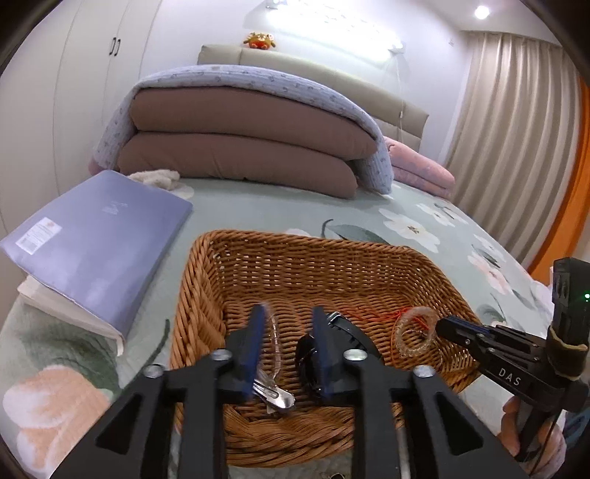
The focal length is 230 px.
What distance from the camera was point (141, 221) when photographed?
245 mm

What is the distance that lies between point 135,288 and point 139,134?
0.424m

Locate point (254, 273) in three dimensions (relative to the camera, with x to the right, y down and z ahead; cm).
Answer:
(-3.6, 2.2, 22.4)

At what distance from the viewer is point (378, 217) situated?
543 millimetres

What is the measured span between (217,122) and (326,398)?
19.98 inches

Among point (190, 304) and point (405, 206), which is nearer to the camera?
point (190, 304)

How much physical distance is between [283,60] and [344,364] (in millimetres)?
1688

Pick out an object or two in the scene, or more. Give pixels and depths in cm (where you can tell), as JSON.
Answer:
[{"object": "purple book", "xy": [96, 240], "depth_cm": 17.7}, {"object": "clear bangle", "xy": [275, 339]}, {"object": "brown wicker basket", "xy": [295, 258], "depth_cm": 23.1}, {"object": "translucent pink bangle", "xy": [415, 332]}, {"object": "black watch", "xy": [308, 354], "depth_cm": 14.0}, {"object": "metal clip", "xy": [277, 396], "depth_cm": 13.6}]

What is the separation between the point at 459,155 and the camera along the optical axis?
160.4 centimetres

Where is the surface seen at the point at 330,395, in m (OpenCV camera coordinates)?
(0.013, 0.048, 0.065)

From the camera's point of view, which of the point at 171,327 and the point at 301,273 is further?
the point at 301,273

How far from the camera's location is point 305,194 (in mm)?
535

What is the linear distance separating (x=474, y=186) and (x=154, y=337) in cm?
226.2

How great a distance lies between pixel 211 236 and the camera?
0.196m

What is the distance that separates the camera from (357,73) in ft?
4.425

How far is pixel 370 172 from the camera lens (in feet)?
2.118

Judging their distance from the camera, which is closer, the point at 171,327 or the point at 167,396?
the point at 167,396

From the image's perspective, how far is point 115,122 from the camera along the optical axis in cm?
34.0
